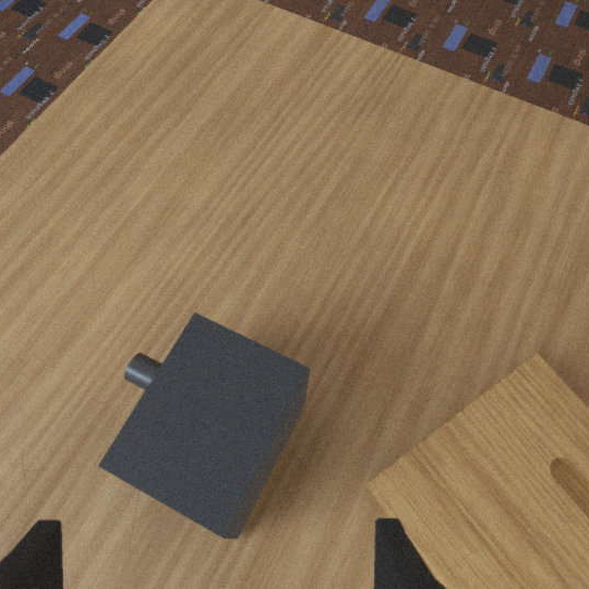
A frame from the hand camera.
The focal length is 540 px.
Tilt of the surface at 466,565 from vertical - 90 deg
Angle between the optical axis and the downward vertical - 25 deg
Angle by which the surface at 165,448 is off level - 0 deg
